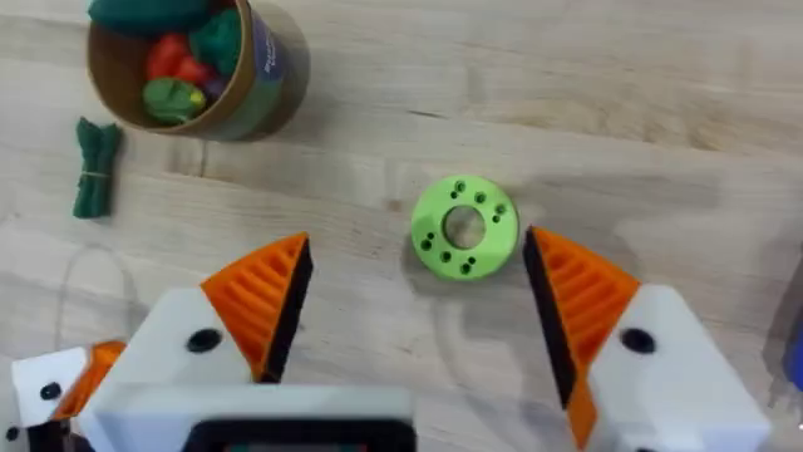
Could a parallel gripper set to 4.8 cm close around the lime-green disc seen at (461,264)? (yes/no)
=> No.
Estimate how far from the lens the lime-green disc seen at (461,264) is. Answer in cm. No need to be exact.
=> Roughly 38 cm from the viewpoint.
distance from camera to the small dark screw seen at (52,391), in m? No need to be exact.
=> About 0.28 m.
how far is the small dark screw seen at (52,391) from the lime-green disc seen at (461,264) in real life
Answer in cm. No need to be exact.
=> Just about 29 cm.
